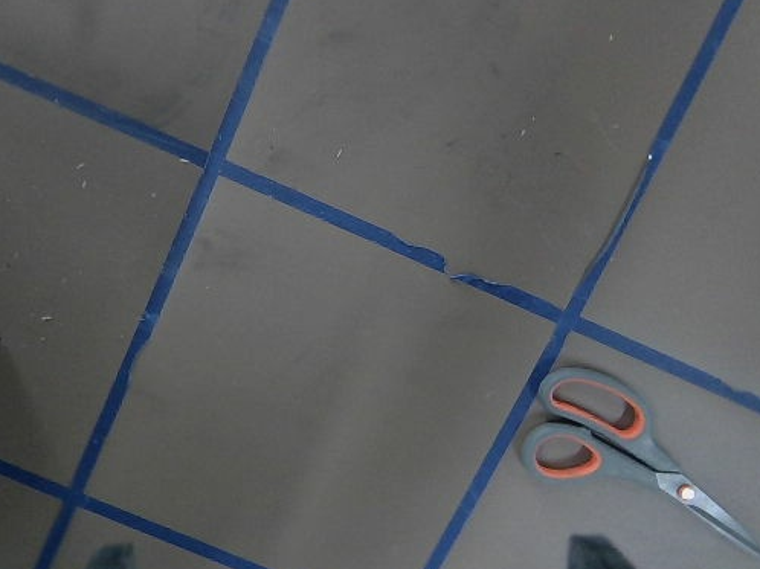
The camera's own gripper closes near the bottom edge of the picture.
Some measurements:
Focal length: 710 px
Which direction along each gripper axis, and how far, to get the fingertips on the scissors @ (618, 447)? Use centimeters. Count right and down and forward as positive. (+19.3, +6.6, +29.0)
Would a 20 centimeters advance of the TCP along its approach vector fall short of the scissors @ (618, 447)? yes
